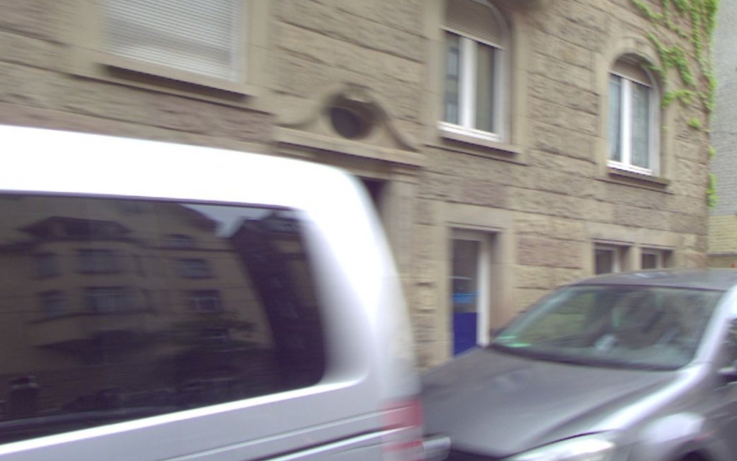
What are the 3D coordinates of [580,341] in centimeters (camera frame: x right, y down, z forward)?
(157, 78, 505)

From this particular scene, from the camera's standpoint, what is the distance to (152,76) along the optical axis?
6.46 metres

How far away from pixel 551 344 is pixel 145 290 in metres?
3.32

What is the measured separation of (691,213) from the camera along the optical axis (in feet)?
38.6

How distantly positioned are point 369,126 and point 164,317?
16.5 ft

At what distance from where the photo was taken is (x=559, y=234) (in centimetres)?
966

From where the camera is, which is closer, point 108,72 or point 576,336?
point 576,336

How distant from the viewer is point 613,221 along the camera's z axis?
10.4 metres

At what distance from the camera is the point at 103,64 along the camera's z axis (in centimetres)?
624

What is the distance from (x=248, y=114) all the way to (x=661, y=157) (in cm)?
754

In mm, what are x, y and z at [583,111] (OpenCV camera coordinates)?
(3143, -1667, 10072)

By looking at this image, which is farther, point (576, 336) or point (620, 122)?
point (620, 122)

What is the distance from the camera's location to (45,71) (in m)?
5.99

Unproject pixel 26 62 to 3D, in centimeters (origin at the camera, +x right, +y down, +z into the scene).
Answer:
(-270, -128, 596)

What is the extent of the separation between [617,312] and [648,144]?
7.24m

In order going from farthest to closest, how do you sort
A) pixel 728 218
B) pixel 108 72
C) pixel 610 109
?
pixel 728 218
pixel 610 109
pixel 108 72

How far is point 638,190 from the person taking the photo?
10.8 metres

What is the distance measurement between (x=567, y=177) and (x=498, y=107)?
145 centimetres

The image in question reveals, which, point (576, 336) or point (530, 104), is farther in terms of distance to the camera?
point (530, 104)

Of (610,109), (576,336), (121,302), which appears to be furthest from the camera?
(610,109)

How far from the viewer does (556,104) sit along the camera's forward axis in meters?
9.72

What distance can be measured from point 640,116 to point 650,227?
1899 mm

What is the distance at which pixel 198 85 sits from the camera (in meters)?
6.68
